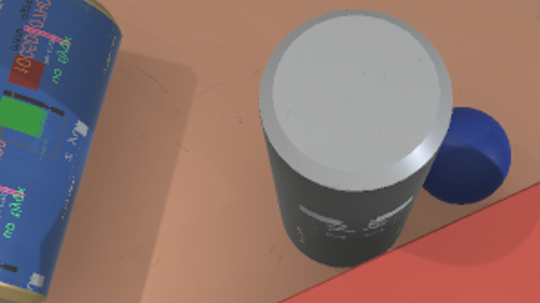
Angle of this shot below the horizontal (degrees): 72°
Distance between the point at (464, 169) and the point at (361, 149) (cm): 11 centimetres
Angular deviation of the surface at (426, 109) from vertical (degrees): 89°
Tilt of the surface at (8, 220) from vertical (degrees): 48°
